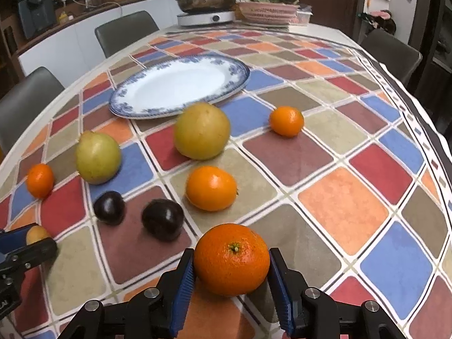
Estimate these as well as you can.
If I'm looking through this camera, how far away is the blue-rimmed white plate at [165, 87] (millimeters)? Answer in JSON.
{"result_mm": 275}
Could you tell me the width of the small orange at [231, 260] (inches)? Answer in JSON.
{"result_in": 1.6}
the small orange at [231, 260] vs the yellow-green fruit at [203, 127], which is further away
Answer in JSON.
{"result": "yellow-green fruit"}
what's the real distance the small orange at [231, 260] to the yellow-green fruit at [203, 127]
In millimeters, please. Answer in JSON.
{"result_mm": 105}
